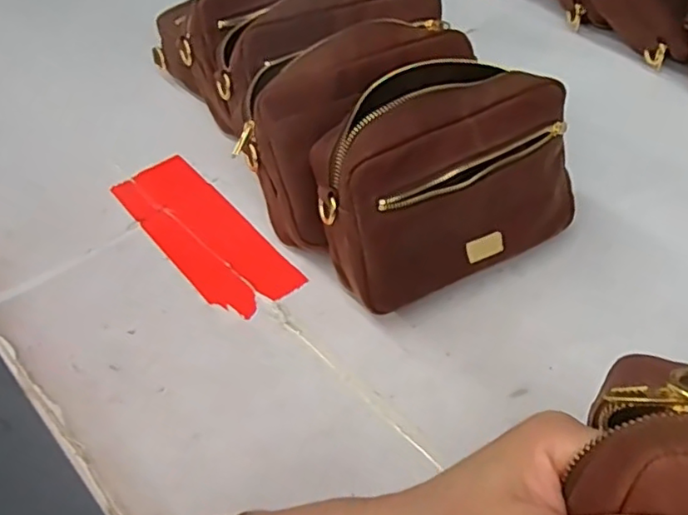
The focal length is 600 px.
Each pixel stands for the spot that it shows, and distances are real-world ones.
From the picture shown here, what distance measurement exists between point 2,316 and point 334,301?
9.41 inches

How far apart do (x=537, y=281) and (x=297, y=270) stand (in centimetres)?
18.2

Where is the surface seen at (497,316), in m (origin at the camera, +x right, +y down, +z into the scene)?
(0.111, 0.043, 0.430)

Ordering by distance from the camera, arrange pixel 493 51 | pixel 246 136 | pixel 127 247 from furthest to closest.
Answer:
pixel 493 51, pixel 127 247, pixel 246 136

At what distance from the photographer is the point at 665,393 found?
0.200 metres

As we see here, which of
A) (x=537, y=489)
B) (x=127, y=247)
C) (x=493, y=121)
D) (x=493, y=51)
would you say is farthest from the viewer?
(x=493, y=51)

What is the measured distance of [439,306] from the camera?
0.440 m

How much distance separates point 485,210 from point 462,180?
38 millimetres

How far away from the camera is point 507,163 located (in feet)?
1.282

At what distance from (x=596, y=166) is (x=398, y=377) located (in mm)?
271

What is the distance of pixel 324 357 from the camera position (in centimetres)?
41.3

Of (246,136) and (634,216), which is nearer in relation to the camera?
(246,136)

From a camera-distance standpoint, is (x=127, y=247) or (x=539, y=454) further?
(x=127, y=247)

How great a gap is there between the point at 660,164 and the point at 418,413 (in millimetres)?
330

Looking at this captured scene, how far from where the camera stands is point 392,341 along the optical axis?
42.4cm

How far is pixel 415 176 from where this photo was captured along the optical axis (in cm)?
36.6

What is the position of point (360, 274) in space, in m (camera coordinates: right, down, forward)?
(0.011, 0.012, 0.395)

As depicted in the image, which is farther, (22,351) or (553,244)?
(553,244)

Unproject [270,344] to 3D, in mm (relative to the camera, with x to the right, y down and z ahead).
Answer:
(-51, 61, 418)

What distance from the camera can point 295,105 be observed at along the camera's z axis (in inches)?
16.34

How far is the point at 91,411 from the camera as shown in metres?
0.385

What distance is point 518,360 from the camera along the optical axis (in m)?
0.406

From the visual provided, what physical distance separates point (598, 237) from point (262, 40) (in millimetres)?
310
